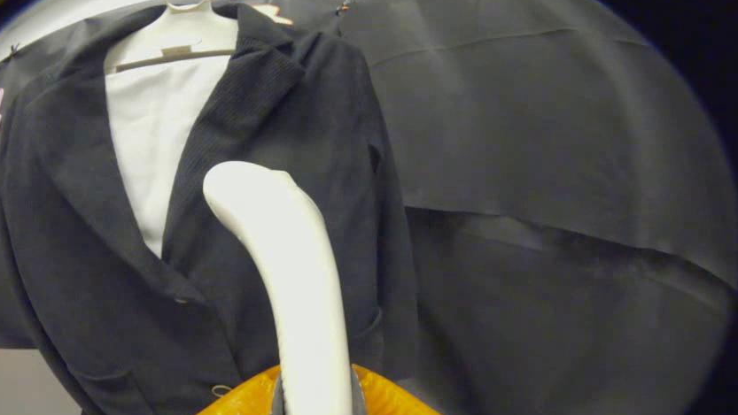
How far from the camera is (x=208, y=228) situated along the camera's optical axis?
0.628 ft

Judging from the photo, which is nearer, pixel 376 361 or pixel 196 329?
pixel 196 329

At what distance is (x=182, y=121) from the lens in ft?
0.596

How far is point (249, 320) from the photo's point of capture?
8.12 inches

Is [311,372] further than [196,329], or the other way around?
[196,329]

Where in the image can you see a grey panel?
(14,392)

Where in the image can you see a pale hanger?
(182, 34)

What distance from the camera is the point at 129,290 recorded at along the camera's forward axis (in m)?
0.151

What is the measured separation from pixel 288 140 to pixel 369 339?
22.9 cm

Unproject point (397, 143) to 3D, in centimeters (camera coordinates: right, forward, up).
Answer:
(6.2, 58.2, 15.4)

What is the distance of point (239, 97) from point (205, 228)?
0.396ft

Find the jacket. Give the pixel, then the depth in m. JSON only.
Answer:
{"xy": [103, 268], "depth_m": 0.137}

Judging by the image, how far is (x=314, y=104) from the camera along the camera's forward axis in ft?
0.782

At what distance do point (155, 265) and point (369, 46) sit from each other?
72.9 centimetres

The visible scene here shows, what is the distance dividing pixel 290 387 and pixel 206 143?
0.185m

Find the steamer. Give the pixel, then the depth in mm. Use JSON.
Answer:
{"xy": [298, 303], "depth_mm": 107}

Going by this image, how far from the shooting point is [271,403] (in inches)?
3.20

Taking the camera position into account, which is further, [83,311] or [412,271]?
[412,271]

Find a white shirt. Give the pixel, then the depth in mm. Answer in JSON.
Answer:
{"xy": [151, 131], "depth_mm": 170}

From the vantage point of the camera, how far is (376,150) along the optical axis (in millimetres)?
289

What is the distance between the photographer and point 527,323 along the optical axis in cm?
40.5

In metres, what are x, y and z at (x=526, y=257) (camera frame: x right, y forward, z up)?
(0.262, 0.409, -0.080)
